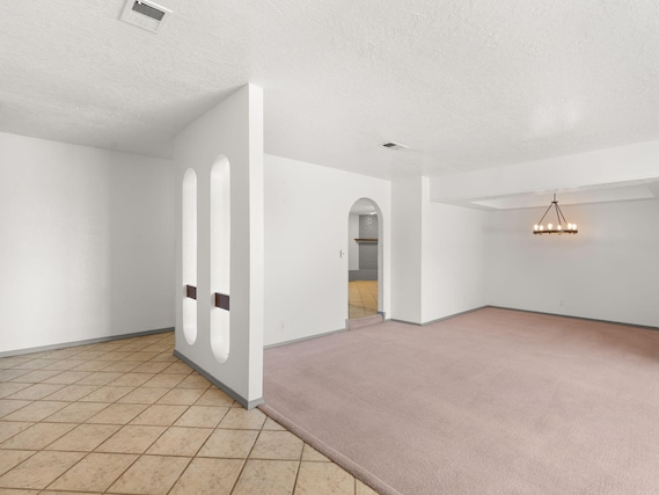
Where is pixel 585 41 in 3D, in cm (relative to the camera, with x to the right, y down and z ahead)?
(167, -134, 214)

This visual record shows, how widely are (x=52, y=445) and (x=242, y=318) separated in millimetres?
1535

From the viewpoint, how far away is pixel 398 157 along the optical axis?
5.05m

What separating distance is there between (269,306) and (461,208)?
4.86m

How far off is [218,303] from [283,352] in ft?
5.19

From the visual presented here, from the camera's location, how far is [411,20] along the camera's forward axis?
6.53 ft

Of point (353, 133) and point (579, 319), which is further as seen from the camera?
point (579, 319)

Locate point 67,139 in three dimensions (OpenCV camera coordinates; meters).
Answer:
(-3.51, -1.45, 4.60)

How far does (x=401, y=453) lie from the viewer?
235 cm

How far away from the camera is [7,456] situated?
2321 mm

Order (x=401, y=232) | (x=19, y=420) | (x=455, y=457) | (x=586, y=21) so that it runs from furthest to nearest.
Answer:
(x=401, y=232)
(x=19, y=420)
(x=455, y=457)
(x=586, y=21)

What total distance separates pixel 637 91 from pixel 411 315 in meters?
4.59

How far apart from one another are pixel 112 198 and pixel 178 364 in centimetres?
281

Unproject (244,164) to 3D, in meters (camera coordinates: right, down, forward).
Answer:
(-0.74, -0.73, 2.98)

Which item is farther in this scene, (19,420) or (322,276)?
(322,276)

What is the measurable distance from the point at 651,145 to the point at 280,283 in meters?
5.17

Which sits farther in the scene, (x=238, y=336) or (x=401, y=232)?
(x=401, y=232)

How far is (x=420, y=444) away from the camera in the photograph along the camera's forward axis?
2466 millimetres

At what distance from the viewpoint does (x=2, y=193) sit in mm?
4340

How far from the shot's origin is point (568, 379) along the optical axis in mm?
3713

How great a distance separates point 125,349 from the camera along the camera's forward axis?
4.67m

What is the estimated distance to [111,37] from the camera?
2275 mm

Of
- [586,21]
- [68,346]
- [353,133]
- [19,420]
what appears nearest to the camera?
[586,21]
